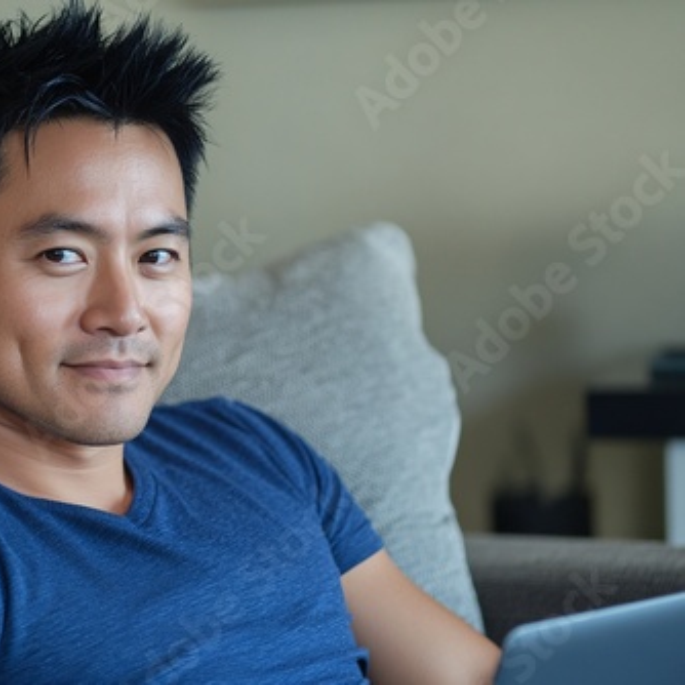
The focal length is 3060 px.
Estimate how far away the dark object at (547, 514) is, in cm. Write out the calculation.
Endpoints: (492, 509), (591, 513)
True span ≈ 10.4 cm
Span in pixels = √((591 - 492)² + (513 - 509)²) = 99 px
Distance = focal length · true span / span in pixels = 3060 · 10.4 / 99 = 321.5 cm
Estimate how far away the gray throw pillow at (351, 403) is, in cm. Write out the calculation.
Endpoints: (197, 282), (482, 628)
True span ≈ 31.8 cm
Span in pixels = √((482 - 197)² + (628 - 282)²) = 448 px
Distance = focal length · true span / span in pixels = 3060 · 31.8 / 448 = 217.2 cm
